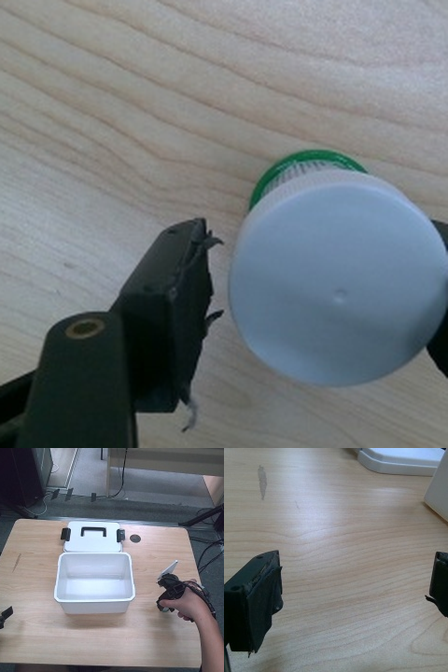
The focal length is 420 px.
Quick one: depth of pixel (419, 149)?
About 11.4 centimeters
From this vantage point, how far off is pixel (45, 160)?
About 12.9 centimeters
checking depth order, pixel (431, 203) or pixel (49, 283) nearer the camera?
Pixel (431, 203)
